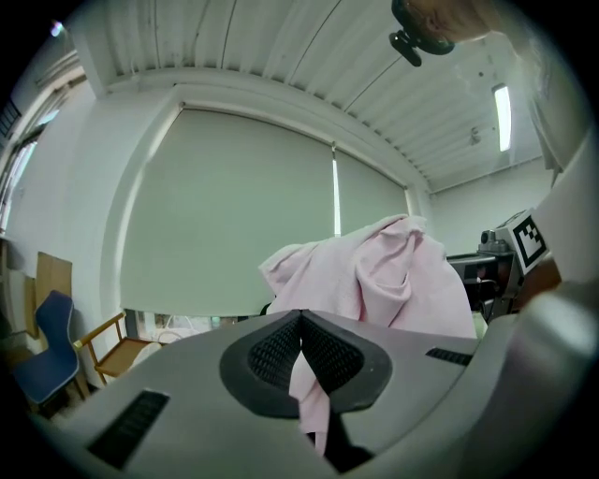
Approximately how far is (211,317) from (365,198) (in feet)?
6.605

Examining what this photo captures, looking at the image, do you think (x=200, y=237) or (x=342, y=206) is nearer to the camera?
(x=200, y=237)

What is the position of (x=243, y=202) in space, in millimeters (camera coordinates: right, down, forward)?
(-437, -295, 1042)

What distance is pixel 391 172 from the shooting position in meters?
1.997

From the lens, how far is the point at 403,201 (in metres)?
2.219

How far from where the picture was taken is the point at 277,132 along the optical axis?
1.283 metres

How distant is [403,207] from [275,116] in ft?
8.043

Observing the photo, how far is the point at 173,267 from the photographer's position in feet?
2.500

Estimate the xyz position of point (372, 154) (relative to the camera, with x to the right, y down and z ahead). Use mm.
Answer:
(1042, -1236, 1728)

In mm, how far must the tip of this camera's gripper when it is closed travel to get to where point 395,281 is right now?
82

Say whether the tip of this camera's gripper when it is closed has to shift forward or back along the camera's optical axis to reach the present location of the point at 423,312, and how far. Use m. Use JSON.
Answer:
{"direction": "back", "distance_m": 0.025}

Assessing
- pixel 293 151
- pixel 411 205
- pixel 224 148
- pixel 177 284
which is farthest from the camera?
pixel 411 205

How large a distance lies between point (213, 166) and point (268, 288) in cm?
107.0

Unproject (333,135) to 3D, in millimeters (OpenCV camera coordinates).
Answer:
(415, -1292, 1475)

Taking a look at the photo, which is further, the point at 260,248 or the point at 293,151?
the point at 293,151

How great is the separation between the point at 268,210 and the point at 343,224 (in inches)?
31.28

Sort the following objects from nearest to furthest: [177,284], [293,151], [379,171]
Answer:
1. [177,284]
2. [293,151]
3. [379,171]

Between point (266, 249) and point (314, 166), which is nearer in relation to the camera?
point (266, 249)

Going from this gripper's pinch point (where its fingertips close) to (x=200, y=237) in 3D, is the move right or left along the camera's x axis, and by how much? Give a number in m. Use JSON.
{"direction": "left", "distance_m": 0.702}

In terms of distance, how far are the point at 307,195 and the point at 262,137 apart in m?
0.742

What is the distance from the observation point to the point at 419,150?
1734 millimetres

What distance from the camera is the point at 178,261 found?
0.782 metres

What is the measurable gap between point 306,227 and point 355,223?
633mm

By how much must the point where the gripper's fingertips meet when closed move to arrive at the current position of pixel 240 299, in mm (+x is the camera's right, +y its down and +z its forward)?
(-434, 374, 812)

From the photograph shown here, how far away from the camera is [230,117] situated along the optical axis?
1085 mm

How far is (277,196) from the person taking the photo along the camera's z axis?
116.9cm

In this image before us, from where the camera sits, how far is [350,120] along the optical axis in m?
1.431
